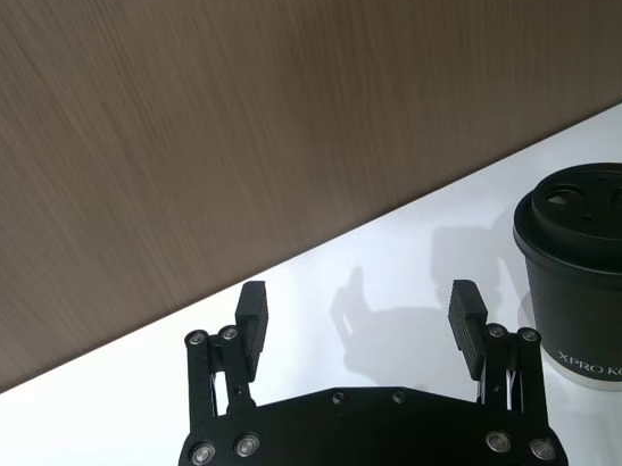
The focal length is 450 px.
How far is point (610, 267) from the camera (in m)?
0.19
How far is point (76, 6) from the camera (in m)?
0.27
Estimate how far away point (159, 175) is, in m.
0.33
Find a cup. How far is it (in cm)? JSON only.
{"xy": [612, 235], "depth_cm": 19.2}
